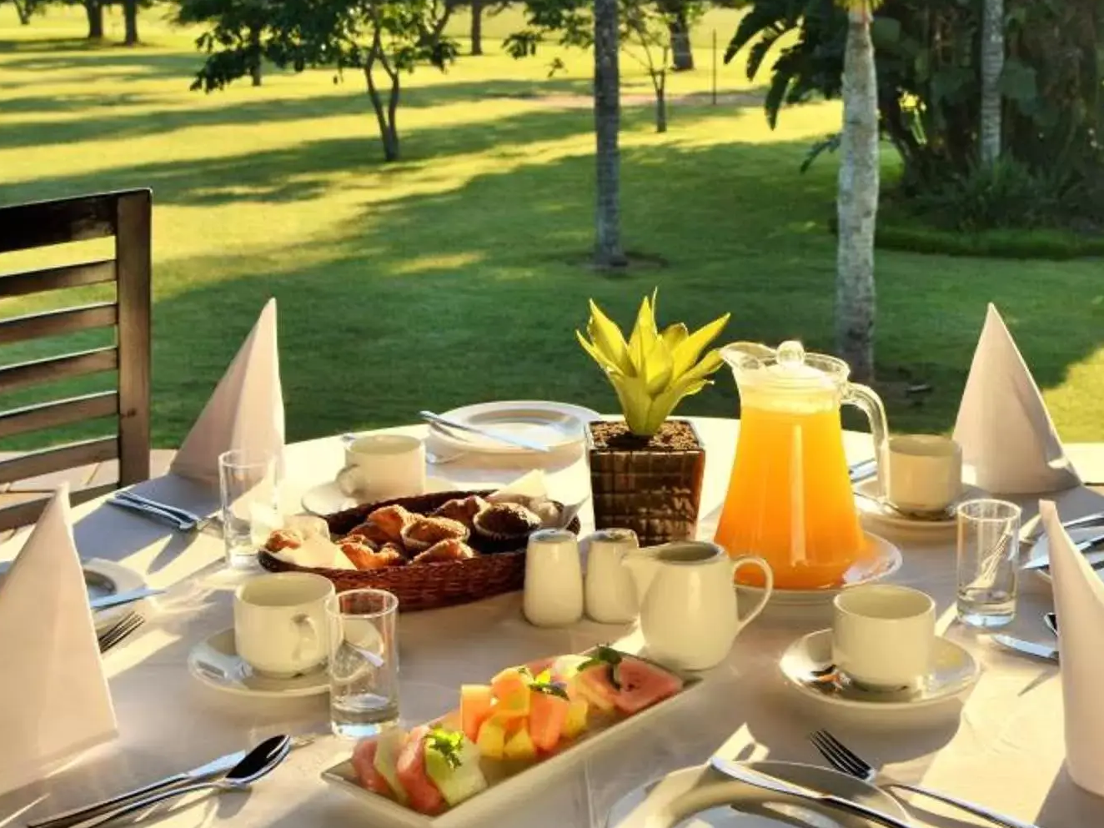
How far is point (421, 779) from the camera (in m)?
0.91
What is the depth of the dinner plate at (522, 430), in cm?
171.3
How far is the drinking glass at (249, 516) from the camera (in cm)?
132.0
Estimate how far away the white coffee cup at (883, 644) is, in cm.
106.6
